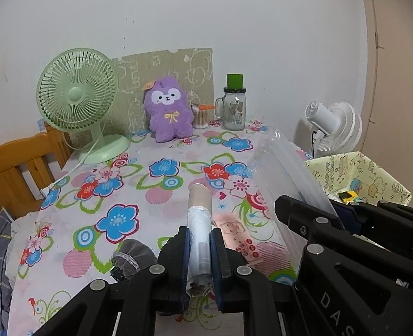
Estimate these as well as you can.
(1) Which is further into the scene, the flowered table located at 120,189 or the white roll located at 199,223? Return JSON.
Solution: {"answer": "flowered table"}
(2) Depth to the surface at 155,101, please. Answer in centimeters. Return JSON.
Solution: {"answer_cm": 54.7}
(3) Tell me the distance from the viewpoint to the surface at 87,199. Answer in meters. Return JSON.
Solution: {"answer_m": 0.348}
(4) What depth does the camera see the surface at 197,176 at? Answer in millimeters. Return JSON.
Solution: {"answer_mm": 407}
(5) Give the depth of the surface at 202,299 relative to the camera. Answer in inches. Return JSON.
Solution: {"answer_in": 7.4}
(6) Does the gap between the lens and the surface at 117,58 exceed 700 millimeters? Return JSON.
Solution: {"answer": false}
